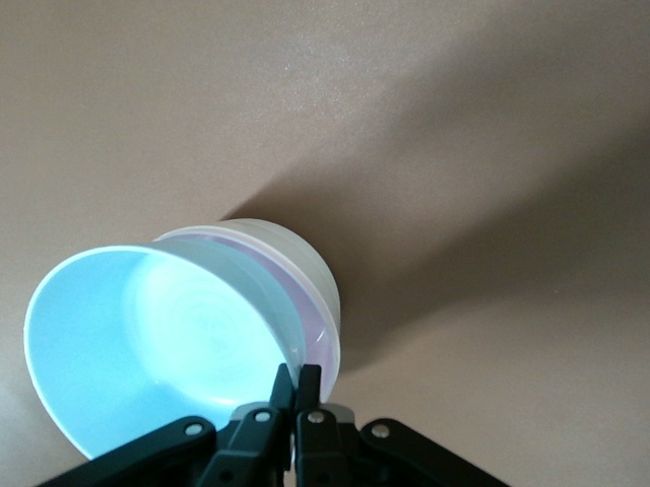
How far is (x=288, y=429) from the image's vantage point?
4.93 inches

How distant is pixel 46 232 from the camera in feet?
0.88

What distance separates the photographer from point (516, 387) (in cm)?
21.8

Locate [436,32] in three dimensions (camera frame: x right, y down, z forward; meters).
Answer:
(0.046, -0.091, 0.166)

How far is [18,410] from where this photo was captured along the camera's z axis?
13.92 inches

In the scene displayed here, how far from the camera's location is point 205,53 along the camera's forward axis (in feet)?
0.64

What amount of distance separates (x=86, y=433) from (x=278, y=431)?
4.29 inches

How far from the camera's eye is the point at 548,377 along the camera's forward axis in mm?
211

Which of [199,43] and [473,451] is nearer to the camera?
[199,43]

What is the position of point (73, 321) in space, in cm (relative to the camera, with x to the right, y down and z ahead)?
(-11.1, 3.3, 17.0)

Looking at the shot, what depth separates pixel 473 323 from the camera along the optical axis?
211mm

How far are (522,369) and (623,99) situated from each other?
13.9 centimetres

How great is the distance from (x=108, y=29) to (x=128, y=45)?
13 millimetres

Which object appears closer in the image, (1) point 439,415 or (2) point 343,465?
(2) point 343,465

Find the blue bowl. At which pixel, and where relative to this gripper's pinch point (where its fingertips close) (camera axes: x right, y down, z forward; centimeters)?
[151, 341], offset (-7.9, -1.0, 3.7)

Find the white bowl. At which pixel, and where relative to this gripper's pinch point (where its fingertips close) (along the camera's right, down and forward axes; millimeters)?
[288,252], offset (-8, -56, 26)

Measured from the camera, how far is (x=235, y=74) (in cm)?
19.6

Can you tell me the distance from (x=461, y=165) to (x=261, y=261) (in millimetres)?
102

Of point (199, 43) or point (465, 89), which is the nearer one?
point (465, 89)
